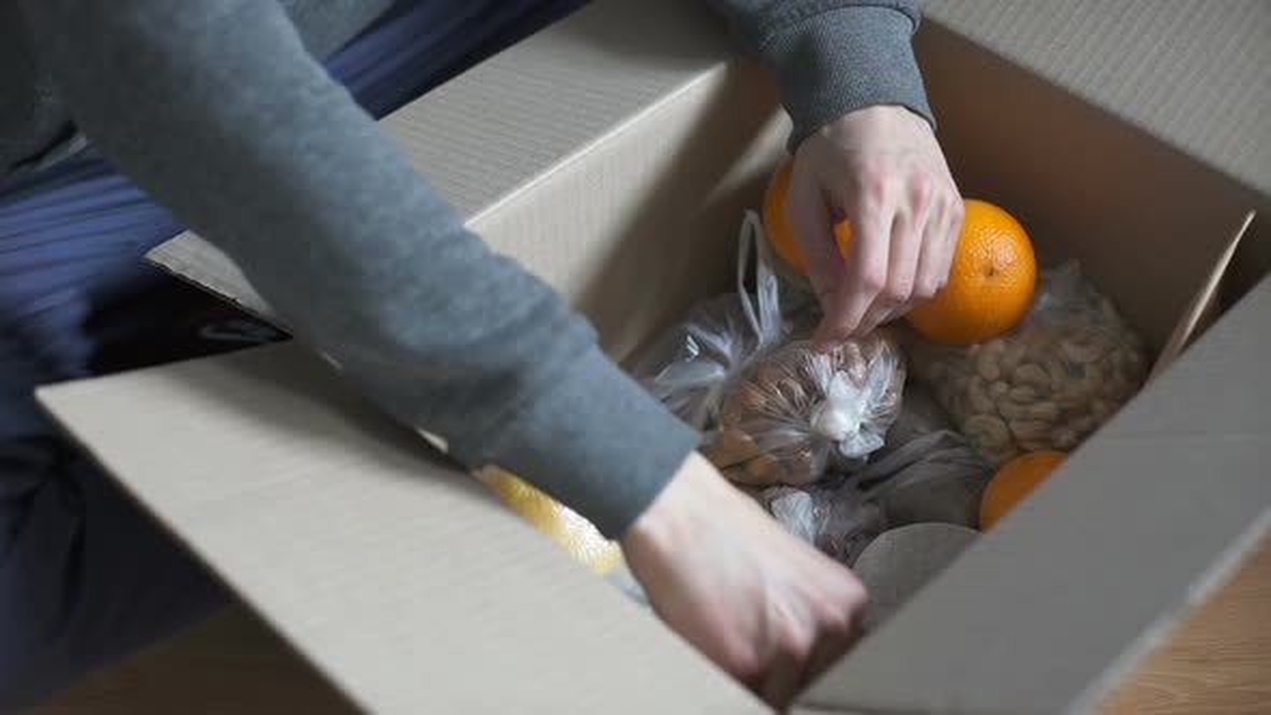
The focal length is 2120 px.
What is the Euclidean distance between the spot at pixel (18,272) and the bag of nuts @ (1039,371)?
0.62 m

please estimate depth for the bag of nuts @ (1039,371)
1.28 m

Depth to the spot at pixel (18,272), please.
1.27 m

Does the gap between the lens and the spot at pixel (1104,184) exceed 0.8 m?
Yep

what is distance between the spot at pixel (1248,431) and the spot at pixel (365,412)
0.45 m

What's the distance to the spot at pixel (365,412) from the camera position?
1.11 m

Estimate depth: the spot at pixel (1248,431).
1.04 m

